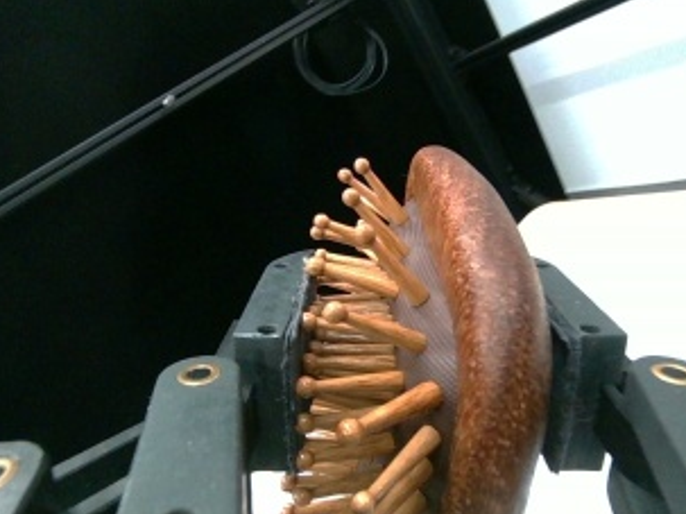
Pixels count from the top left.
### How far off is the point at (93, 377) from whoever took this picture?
114.5 centimetres

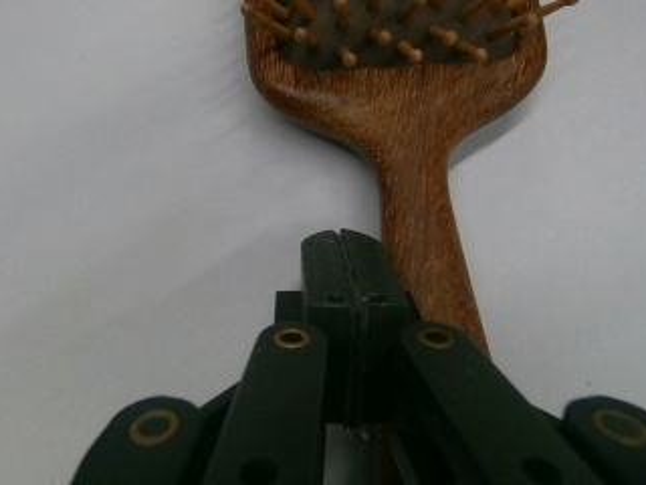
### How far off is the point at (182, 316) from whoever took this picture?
11.2 centimetres

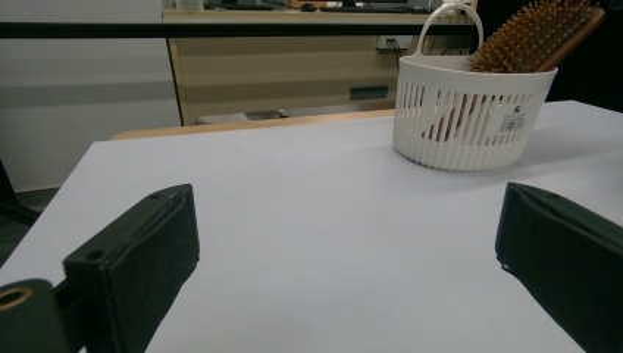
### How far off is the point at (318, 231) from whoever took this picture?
24.3 centimetres

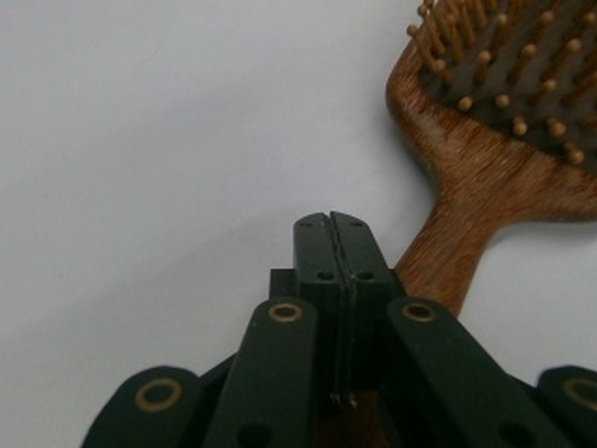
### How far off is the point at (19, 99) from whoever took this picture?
14.8 centimetres

